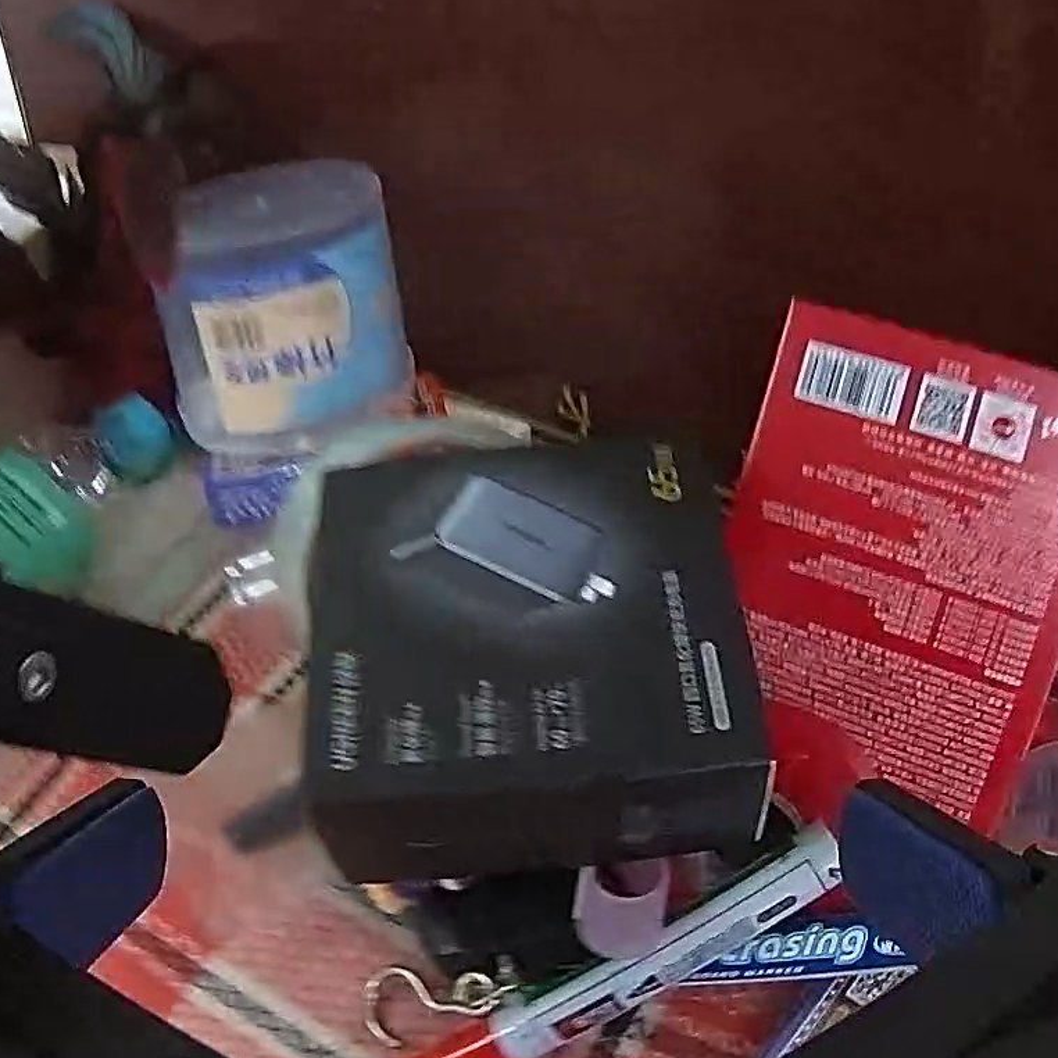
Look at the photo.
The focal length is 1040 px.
Which side of the image would the black charger box at [529, 637] move toward on its way to the cardboard box at [922, 494], the left or the right?
right
For grasp planning: is the width of the black charger box at [529, 637] less than 20 cm? True or false?
true
